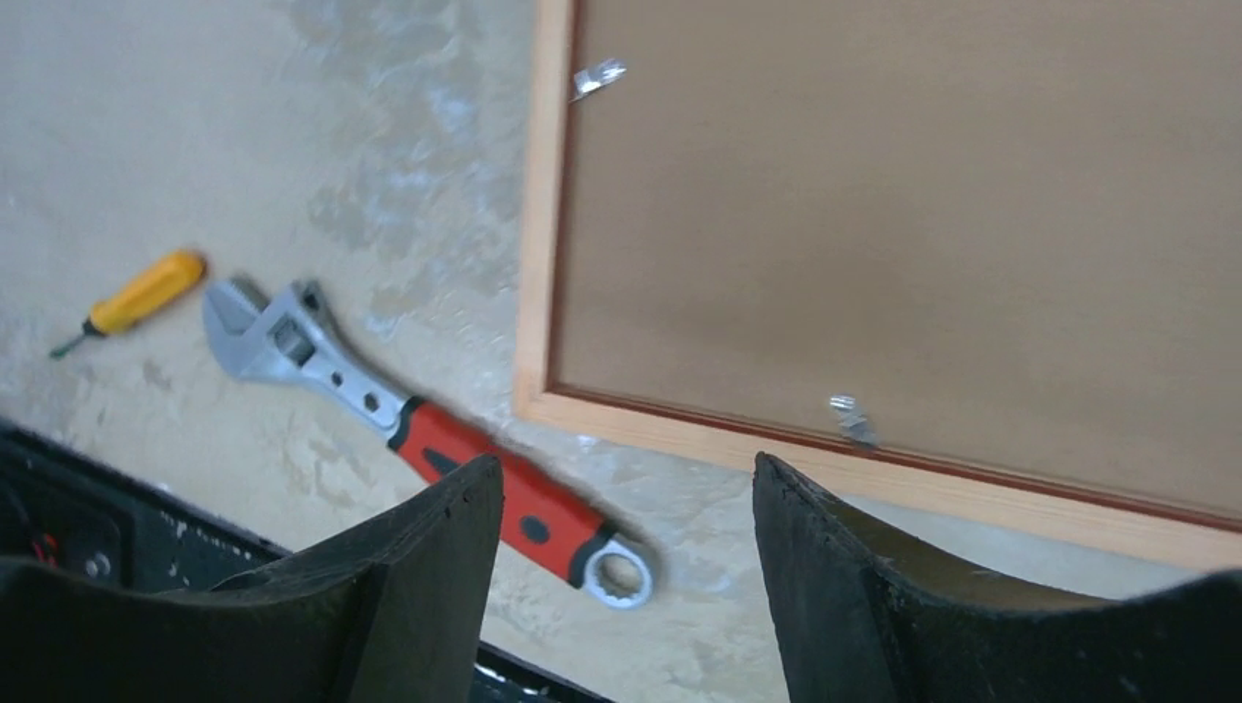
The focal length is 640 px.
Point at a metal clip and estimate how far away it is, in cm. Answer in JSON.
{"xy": [605, 72], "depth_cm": 22.7}
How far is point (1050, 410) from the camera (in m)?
0.201
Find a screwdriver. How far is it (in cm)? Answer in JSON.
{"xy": [175, 271], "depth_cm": 31.3}
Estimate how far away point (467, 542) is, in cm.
11.8
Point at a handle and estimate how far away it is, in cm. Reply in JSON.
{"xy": [554, 527], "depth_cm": 26.5}
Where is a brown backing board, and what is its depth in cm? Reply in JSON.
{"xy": [1127, 526], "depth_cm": 19.3}
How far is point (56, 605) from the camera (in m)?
0.038
